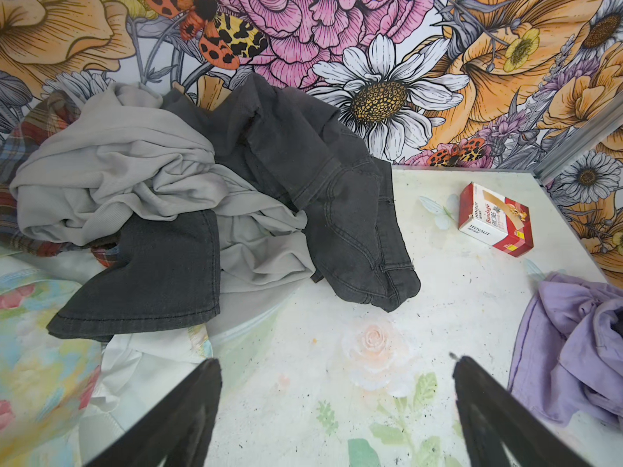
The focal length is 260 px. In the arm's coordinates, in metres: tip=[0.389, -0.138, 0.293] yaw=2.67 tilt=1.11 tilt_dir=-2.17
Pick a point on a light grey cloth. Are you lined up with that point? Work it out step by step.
Light grey cloth: pixel (129, 161)
Spot straight below the gripper: (284, 413)
Offset right in the picture ~ -0.186 m
Offset up in the picture ~ 0.193 m
Picture right, in the arm's axes = (cos(yaw), sin(yaw)) = (cos(2.67), sin(2.67)) = (-0.891, 0.454)
Picture up, in the arm's axes = (-sin(yaw), cos(yaw)) = (-0.454, -0.891)
Move = offset right * picture right + offset up * picture up = -0.186 * (-0.891, 0.454) + 0.193 * (-0.454, -0.891) = (0.078, -0.256) m
New position = tip + move = (0.389, -0.138) + (0.078, -0.256) = (0.467, -0.394) m
Length of the move = sqrt(0.078**2 + (-0.256)**2) = 0.268 m
Lined up (within 0.02 m)? 0.268 >= 0.02, so no
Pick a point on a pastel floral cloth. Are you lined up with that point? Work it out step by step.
Pastel floral cloth: pixel (38, 373)
Spot straight below the gripper: (284, 413)
Offset right in the picture ~ -0.246 m
Offset up in the picture ~ 0.031 m
Picture right, in the arm's axes = (cos(yaw), sin(yaw)) = (cos(2.67), sin(2.67)) = (-0.891, 0.454)
Picture up, in the arm's axes = (-sin(yaw), cos(yaw)) = (-0.454, -0.891)
Move = offset right * picture right + offset up * picture up = -0.246 * (-0.891, 0.454) + 0.031 * (-0.454, -0.891) = (0.205, -0.139) m
New position = tip + move = (0.389, -0.138) + (0.205, -0.139) = (0.594, -0.277) m
Length of the move = sqrt(0.205**2 + (-0.139)**2) = 0.248 m
Lined up (within 0.02 m)? 0.248 >= 0.02, so no
